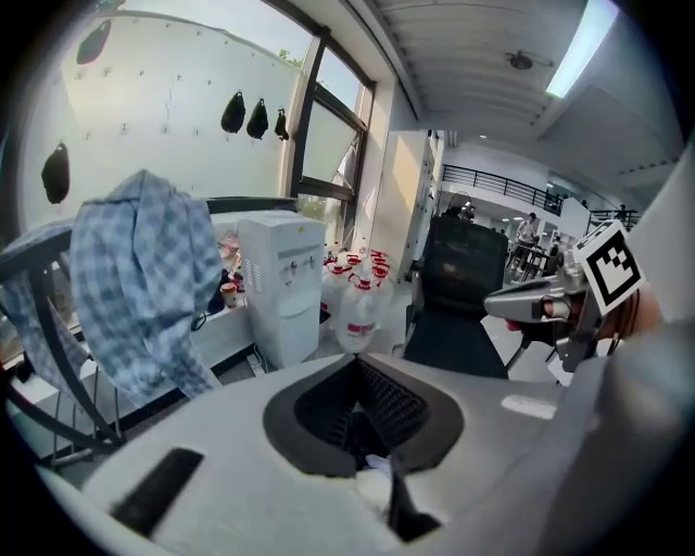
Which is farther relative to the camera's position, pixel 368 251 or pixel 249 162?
pixel 368 251

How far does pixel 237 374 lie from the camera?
755mm

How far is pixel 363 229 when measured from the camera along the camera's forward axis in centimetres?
184.8

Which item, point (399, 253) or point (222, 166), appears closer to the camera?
point (222, 166)

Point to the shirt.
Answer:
(141, 282)

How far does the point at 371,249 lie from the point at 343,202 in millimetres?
657

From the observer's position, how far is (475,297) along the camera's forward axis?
0.764m

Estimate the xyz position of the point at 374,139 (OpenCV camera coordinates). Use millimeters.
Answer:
(263, -1474, 1464)

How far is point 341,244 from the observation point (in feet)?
6.632

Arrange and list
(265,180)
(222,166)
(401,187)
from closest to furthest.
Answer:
(222,166)
(265,180)
(401,187)

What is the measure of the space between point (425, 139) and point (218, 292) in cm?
205.0

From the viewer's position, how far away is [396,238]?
1.683 meters

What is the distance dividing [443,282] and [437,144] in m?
6.702

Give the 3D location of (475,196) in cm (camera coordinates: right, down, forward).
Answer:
(484.3, -305.9, 503.7)

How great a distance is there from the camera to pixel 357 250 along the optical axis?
194.6cm

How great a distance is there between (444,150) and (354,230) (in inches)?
260.02

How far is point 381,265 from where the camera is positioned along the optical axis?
1.280m

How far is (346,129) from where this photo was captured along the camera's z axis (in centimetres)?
134.8
